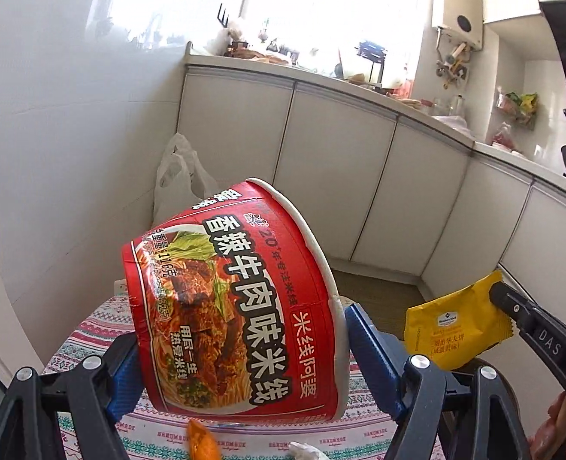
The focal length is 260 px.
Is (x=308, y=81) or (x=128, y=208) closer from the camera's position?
(x=128, y=208)

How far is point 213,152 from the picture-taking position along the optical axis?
0.912 m

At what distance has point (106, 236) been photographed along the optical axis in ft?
1.849

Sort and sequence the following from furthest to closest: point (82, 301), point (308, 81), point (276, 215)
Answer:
1. point (308, 81)
2. point (82, 301)
3. point (276, 215)

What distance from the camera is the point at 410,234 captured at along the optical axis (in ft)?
3.493

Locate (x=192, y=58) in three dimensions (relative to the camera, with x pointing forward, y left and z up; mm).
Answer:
(748, 298, 610)

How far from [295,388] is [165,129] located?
890 millimetres

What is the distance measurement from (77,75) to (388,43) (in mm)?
1589

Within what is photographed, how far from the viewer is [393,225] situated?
104.7cm

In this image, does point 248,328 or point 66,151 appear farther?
point 66,151

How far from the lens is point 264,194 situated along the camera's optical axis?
0.123m

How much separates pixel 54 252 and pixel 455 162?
1.340m

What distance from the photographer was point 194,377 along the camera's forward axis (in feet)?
0.266

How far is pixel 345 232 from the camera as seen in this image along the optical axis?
1.061 m

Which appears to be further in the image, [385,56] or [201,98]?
[385,56]

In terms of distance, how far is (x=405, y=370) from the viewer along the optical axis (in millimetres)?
70

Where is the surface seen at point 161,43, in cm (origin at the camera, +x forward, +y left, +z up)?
(55.4, 32.6, 54.0)

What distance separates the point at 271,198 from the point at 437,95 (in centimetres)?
169.2

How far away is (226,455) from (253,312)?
0.283m

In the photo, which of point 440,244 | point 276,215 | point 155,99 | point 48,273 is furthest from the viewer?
point 440,244

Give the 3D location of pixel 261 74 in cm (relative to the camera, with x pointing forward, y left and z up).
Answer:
(80.1, 6.2, 53.7)

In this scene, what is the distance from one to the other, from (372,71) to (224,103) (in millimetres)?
820

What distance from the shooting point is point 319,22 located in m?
1.189
